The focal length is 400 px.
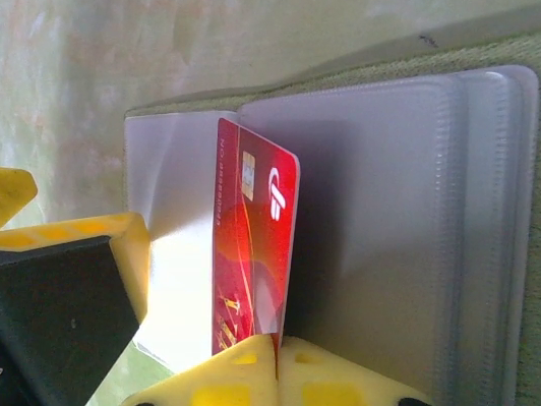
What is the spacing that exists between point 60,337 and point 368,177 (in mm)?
94

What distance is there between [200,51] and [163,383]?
0.11m

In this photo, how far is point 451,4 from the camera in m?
0.08

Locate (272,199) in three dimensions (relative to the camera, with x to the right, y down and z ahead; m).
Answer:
(0.000, -0.001, 0.090)

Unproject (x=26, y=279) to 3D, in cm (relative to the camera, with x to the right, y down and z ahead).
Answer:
(-6.1, 1.9, 9.9)

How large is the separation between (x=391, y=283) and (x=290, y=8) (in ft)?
0.25

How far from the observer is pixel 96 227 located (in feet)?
0.42

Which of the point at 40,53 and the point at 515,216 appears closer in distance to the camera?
the point at 515,216

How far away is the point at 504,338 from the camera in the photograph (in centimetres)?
7.8

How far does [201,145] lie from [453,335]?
0.316 ft

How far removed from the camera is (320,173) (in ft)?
0.33

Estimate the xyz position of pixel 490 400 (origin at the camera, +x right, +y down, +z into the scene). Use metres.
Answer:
(0.045, 0.040, 0.079)

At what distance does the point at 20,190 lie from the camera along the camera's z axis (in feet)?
0.68

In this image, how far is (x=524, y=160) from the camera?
7.4 cm

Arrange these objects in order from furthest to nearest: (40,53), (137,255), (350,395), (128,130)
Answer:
(40,53) > (128,130) > (137,255) > (350,395)

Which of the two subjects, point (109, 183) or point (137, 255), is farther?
point (109, 183)

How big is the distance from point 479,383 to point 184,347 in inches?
4.28

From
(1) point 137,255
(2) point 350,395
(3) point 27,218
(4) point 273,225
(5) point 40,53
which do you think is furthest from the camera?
(3) point 27,218

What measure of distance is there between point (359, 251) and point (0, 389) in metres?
0.10

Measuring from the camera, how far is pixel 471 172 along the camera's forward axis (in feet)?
0.26

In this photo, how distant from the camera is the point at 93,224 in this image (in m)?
0.13

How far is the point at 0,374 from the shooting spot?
0.10 m

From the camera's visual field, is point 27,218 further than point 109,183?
Yes
